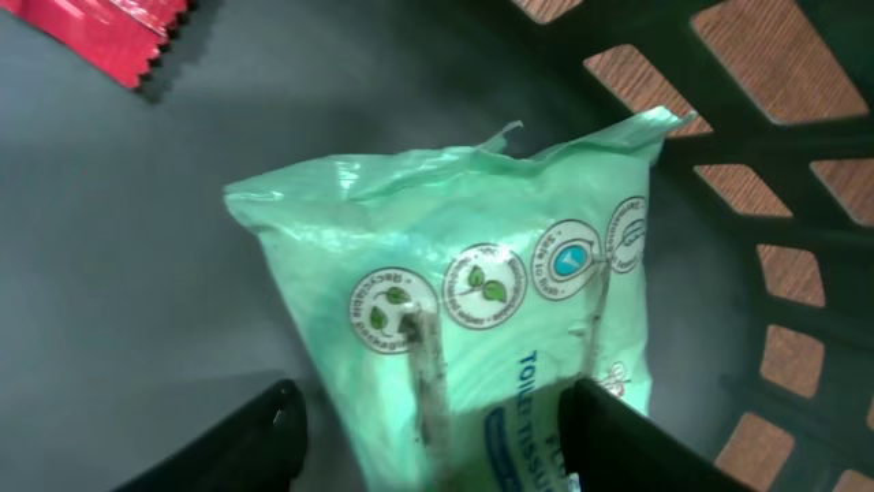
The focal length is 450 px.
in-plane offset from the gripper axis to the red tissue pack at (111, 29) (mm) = 55 to the left and 73 up
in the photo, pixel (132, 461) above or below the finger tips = below
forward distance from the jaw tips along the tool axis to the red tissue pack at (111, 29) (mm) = 13
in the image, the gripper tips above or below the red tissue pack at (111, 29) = below
